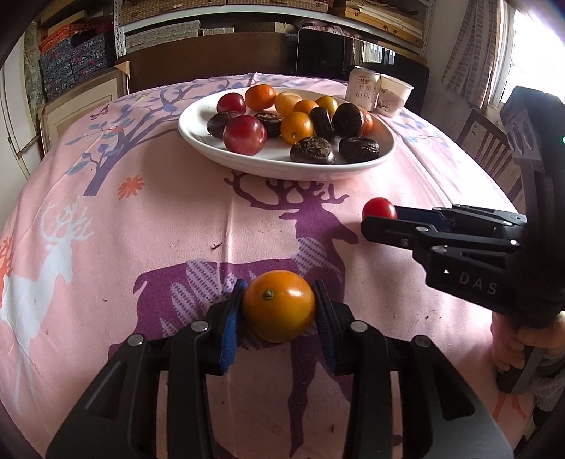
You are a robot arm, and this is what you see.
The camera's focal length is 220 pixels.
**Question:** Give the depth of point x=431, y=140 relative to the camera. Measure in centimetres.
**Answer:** 31.6 cm.

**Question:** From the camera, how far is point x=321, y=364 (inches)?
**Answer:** 4.1 in.

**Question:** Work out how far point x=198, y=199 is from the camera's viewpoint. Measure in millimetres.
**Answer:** 173 mm.

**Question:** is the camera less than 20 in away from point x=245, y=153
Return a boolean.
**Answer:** True

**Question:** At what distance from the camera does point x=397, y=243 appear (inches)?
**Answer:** 4.9 in.

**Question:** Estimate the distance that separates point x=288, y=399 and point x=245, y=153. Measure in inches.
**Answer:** 7.6 in.

